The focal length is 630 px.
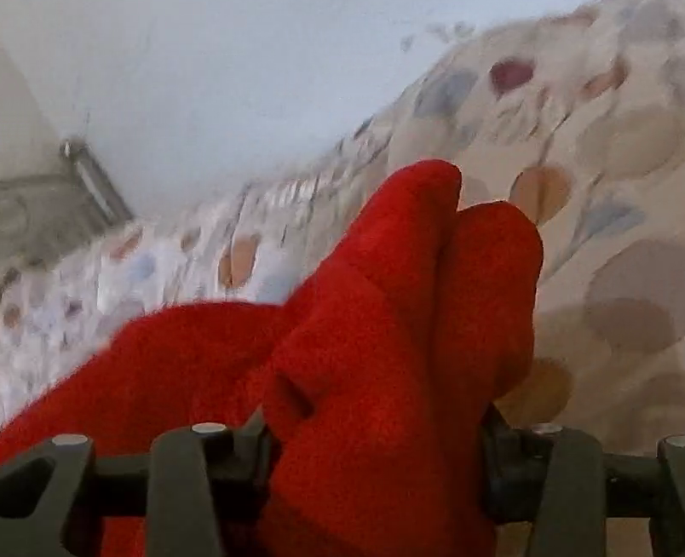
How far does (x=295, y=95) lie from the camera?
1.502 m

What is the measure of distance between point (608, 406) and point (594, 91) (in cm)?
27.6

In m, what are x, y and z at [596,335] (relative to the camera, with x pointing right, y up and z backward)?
(0.123, -0.028, -0.292)

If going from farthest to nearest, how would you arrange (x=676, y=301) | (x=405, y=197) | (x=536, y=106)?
1. (x=536, y=106)
2. (x=676, y=301)
3. (x=405, y=197)

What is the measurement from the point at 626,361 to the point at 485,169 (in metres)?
0.230

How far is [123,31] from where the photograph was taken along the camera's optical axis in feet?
5.225

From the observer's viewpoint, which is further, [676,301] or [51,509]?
[676,301]

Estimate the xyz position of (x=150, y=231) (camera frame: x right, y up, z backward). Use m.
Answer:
(-0.249, 0.059, -0.800)

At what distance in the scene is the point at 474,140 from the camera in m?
0.492

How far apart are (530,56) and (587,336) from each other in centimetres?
32.0

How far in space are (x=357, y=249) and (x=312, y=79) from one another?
1398 millimetres

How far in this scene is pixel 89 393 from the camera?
0.558 ft

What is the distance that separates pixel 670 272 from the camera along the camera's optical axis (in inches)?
11.43

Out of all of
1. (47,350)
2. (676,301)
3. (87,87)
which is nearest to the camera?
(676,301)

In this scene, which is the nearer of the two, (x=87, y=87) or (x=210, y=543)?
(x=210, y=543)

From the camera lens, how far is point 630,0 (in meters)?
0.514

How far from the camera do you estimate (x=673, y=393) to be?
0.241 meters

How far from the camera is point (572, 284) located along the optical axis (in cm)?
32.7

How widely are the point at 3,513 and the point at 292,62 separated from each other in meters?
1.485

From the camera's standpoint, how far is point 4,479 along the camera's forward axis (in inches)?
3.19

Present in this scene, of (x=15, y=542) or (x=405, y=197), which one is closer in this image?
(x=15, y=542)

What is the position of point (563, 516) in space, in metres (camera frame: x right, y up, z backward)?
(0.026, -0.029, -0.070)

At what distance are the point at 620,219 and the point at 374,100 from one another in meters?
1.155
